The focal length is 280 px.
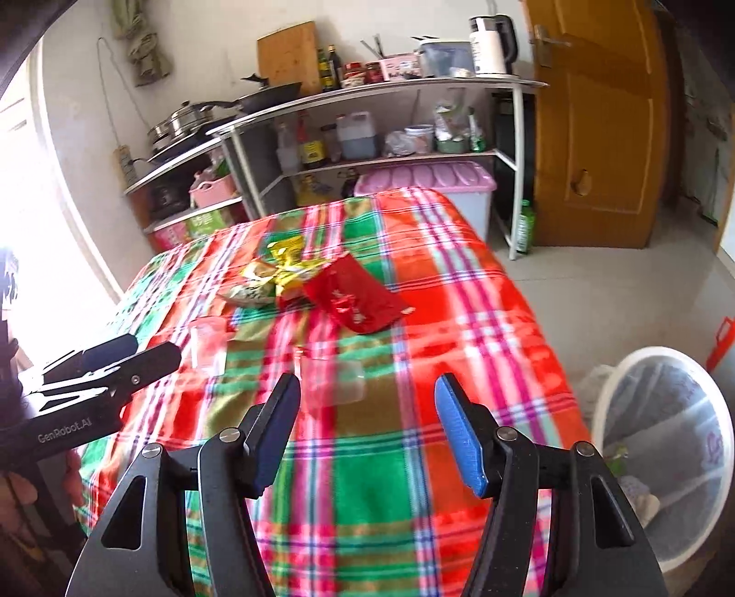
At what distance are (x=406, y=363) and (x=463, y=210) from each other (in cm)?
92.3

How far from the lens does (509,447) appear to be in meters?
0.067

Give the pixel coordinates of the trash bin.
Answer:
(662, 459)

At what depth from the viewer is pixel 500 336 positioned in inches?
7.56

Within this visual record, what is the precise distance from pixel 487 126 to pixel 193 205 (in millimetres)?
1369

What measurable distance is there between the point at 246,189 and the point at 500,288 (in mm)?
1025

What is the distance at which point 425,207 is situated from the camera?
365 millimetres

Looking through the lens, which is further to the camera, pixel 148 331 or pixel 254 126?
pixel 254 126

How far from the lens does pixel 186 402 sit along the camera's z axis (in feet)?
0.649

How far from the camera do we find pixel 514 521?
0.140 feet

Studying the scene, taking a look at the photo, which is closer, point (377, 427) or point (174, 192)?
point (377, 427)

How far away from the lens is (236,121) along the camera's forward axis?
0.754 meters

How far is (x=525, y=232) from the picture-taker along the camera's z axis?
0.974m

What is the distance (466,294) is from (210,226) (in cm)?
125.9

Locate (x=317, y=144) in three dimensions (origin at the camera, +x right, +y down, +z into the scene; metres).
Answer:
(-0.210, -0.714, 1.069)

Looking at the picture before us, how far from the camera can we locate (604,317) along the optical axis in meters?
0.748

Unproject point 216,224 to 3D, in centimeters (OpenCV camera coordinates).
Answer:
(-67.6, -38.6, 111.8)

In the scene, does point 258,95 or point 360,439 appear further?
point 258,95
